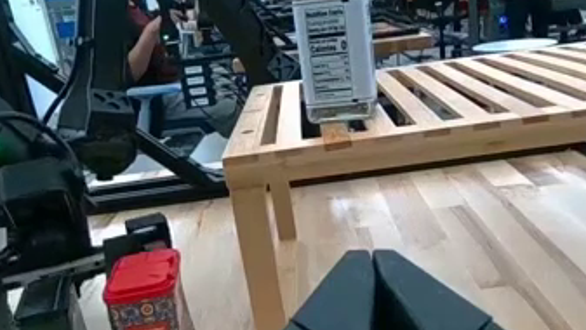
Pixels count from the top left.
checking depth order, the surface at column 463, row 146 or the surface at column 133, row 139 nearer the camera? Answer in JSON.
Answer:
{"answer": "surface at column 463, row 146"}
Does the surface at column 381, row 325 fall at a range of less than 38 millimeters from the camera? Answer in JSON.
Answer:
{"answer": false}
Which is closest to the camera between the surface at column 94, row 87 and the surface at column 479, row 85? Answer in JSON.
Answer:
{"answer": "surface at column 479, row 85"}
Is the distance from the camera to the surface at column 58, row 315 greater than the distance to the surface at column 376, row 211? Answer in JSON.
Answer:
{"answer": false}
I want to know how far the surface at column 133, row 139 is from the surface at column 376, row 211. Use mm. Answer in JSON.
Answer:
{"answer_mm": 275}
